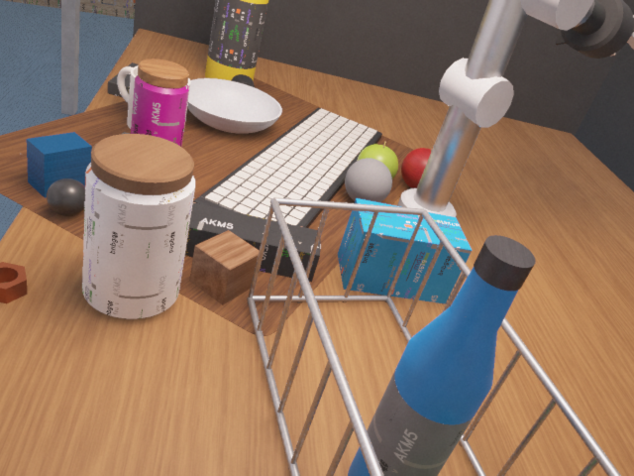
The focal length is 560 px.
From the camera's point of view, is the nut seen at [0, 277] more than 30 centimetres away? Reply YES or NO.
YES
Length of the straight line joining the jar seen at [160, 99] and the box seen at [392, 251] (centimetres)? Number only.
33
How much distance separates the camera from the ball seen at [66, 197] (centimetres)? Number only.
58
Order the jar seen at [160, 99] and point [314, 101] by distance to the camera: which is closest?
jar seen at [160, 99]
